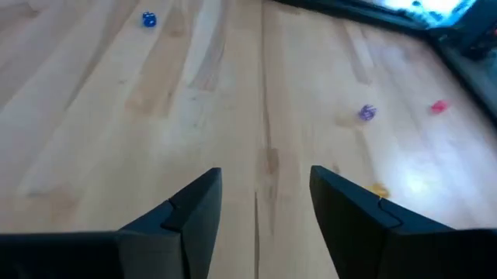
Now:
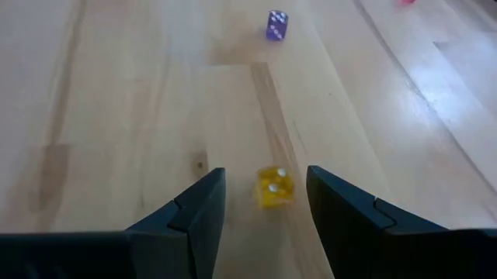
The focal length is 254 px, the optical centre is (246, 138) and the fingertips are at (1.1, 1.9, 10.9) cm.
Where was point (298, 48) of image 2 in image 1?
[378, 126]
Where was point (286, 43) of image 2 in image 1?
[371, 122]
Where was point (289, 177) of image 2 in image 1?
[387, 194]
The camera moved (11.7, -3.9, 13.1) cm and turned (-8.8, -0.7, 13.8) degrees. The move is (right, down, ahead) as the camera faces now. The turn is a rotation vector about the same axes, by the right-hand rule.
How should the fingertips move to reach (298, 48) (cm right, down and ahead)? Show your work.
Match in image 1: (378, 126)
Lens distortion: small
Corrected for the turn = (378, 126) rotated by (8.8, 0.7, -13.8) degrees = (374, 53)
Parallax in x = 374 - 298 = 76 px
Pixels from centre = 374 - 246 = 128 px
Depth = (focal length * move right - pixels from centre * move ahead) / parallax = (254 * 11.7 - 128 * 13.1) / 76 = (2971.8 - 1676.8) / 76 = 1295 / 76 = 17.0 cm
Right of the camera = (x - centre x) * depth / focal length = (298 - 246) * 17.0 / 254 = 3.5 cm
Down from the camera = (y - centre y) * depth / focal length = (48 - 138) * 17.0 / 254 = -6.0 cm
From the fingertips = (right, down, depth) - fingertips = (3.5, -6.0, 17.0) - (1.1, 1.9, 10.9) = (2.4, -7.9, 6.1) cm
Between the fingers? no
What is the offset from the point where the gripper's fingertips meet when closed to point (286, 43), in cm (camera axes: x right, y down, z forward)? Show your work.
Match in image 1: (371, 122)
Lens distortion: small
Corrected for the turn = (371, 122) rotated by (8.8, 0.7, -13.8) degrees = (366, 51)
Parallax in x = 366 - 286 = 80 px
Pixels from centre = 366 - 246 = 120 px
Depth = (focal length * move right - pixels from centre * move ahead) / parallax = (254 * 11.7 - 120 * 13.1) / 80 = (2971.8 - 1572) / 80 = 1399.8 / 80 = 17.5 cm
Right of the camera = (x - centre x) * depth / focal length = (286 - 246) * 17.5 / 254 = 2.8 cm
Down from the camera = (y - centre y) * depth / focal length = (43 - 138) * 17.5 / 254 = -6.5 cm
From the fingertips = (right, down, depth) - fingertips = (2.8, -6.5, 17.5) - (1.1, 1.9, 10.9) = (1.7, -8.4, 6.6) cm
Between the fingers? no
